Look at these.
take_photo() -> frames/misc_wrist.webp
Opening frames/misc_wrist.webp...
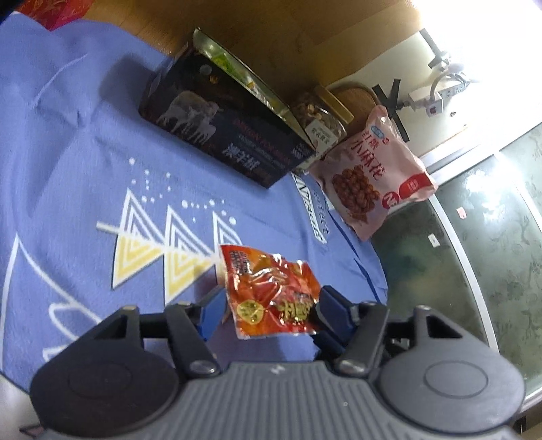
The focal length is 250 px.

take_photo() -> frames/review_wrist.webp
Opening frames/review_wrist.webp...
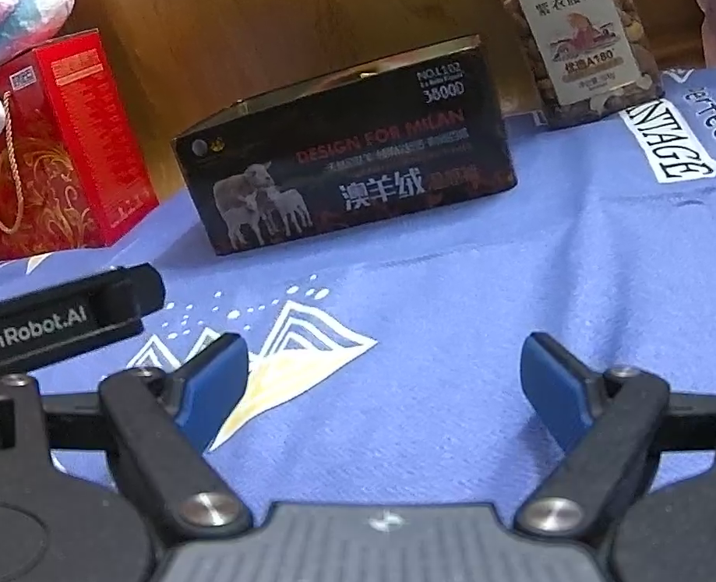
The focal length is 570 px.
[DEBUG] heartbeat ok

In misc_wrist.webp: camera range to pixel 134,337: 6.9 cm.
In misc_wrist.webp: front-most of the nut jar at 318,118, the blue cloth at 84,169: The blue cloth.
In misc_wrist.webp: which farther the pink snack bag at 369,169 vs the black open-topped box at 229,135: The pink snack bag.
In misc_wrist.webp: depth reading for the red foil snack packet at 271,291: 16.1 cm.
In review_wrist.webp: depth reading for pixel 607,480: 6.5 cm.
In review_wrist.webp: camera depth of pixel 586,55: 35.2 cm.
